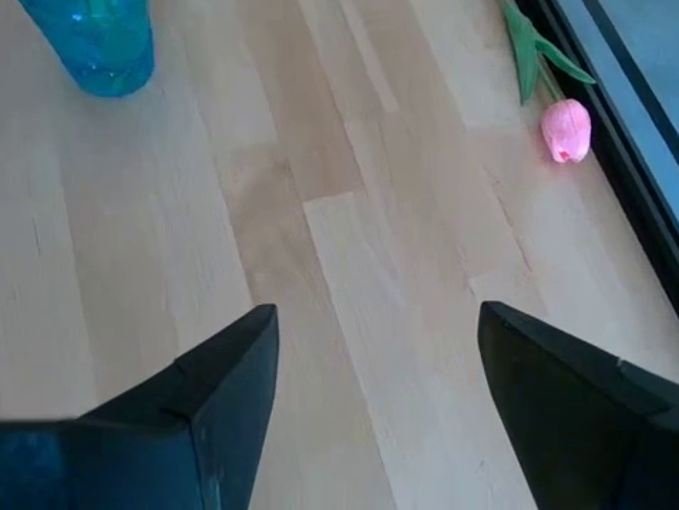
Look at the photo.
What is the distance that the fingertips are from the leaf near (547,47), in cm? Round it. Estimated at 36 centimetres.
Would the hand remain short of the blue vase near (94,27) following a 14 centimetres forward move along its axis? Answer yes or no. yes
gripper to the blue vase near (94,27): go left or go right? My answer: left.
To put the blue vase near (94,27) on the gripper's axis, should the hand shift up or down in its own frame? It's up.
